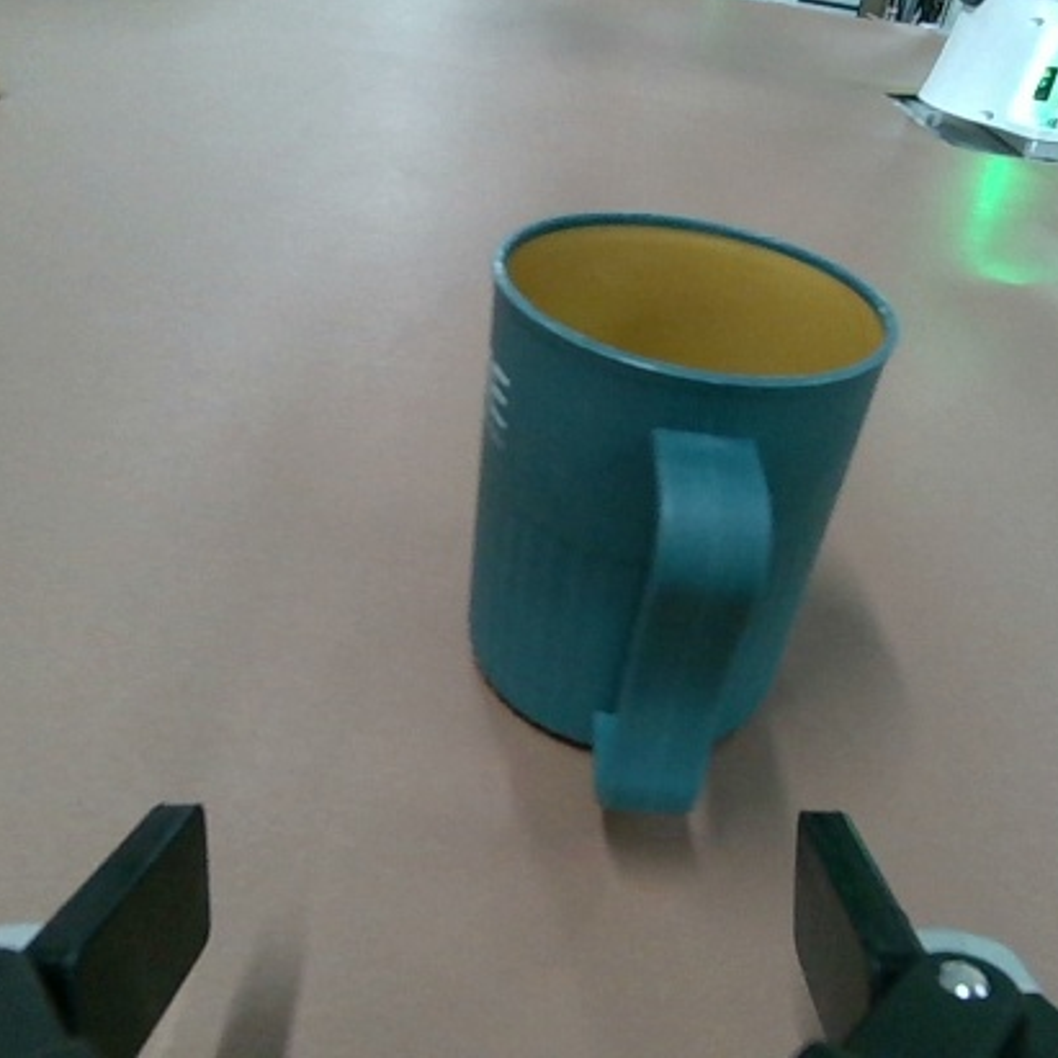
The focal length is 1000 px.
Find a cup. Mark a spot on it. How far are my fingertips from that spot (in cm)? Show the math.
Where the fingertips would meet: at (506, 828), depth ≈ 16.4 cm
Cup: at (660, 531), depth ≈ 15.3 cm
Ahead = object depth − fingertip depth = 15.3 − 16.4 = -1.1 cm
Right of the fingertips ≈ 2.4 cm
Down from the fingertips ≈ -5.0 cm
Total distance = √(ahead² + right² + down²) = √((-1.1)² + 2.4² + (-5.0)²) = 5.7 cm
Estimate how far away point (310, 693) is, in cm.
21.4
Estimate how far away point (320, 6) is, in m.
0.910
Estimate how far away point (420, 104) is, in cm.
65.8
